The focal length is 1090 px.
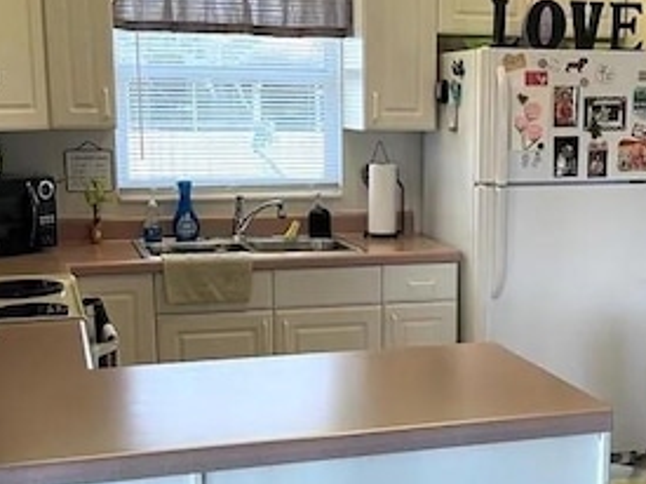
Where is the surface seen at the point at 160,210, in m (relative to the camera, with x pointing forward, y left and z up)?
(4.51, 0.65, 0.12)

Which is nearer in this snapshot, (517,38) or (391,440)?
(391,440)

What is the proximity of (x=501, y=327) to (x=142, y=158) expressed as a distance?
5.30 ft

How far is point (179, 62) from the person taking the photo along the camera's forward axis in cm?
451

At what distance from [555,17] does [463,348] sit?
198 cm

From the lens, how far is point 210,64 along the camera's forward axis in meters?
4.55

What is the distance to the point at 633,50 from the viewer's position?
3944 millimetres

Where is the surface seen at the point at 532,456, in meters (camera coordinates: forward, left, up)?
(1.88, -0.37, -0.38)

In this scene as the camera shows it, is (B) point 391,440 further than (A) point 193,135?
No

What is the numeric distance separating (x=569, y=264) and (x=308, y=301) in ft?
3.21

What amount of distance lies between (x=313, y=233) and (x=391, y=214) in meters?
0.33

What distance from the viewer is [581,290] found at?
13.1ft

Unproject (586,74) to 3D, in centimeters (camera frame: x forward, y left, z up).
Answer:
(389, -95, 60)

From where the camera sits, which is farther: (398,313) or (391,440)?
(398,313)

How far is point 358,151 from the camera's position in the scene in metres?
4.66

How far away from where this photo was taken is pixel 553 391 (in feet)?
6.60

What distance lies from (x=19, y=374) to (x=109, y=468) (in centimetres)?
66

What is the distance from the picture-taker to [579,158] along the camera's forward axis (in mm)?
3930

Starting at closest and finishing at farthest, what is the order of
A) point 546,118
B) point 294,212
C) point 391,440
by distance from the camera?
point 391,440, point 546,118, point 294,212

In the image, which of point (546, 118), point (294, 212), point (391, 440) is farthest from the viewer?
point (294, 212)

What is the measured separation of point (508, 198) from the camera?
3.92m

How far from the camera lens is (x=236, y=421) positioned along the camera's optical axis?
187cm

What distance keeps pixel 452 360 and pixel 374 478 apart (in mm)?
499
